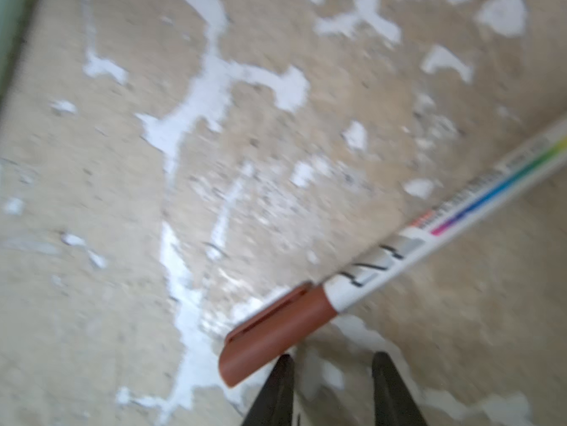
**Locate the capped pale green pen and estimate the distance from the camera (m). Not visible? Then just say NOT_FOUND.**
NOT_FOUND

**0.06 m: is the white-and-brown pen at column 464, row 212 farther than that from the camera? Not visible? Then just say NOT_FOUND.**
Yes

